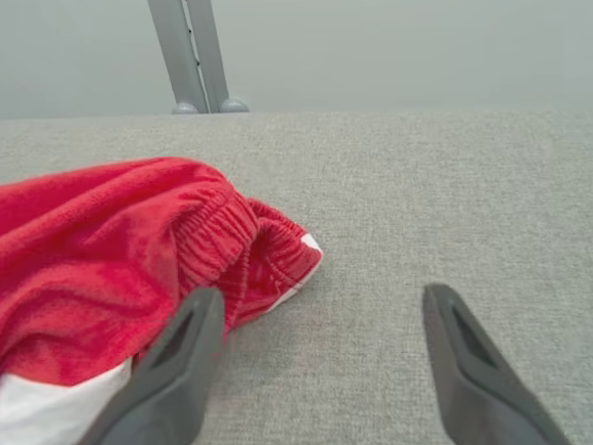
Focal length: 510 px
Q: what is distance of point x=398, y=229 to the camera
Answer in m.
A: 0.237m.
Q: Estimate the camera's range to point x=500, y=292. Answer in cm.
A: 20.1cm.
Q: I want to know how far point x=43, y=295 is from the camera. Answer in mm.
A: 143mm.
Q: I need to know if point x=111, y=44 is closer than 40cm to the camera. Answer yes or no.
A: No.
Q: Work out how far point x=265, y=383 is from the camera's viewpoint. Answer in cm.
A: 17.6cm.
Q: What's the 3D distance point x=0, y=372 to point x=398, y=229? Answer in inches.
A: 6.6in.
